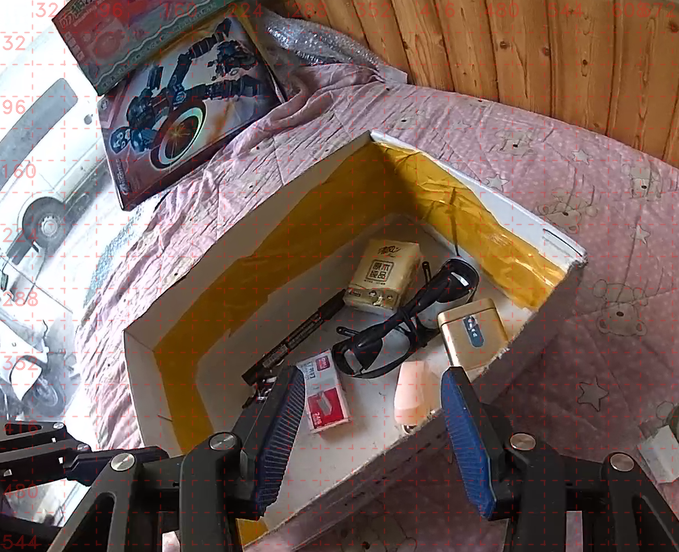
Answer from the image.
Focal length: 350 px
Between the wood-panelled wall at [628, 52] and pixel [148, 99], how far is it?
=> 87.6 cm
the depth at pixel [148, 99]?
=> 63.8 cm
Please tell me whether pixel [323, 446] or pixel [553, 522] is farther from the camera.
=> pixel [323, 446]
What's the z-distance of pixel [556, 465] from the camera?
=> 6.1 cm
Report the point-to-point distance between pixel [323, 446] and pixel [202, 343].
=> 16.5 cm
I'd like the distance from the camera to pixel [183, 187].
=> 63.2 cm
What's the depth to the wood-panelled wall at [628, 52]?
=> 23.8 cm
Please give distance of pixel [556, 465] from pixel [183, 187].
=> 71.0 cm
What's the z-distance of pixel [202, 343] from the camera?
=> 34.6 cm
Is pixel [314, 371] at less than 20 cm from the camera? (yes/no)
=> no
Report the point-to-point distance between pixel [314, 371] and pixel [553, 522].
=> 27.3 cm
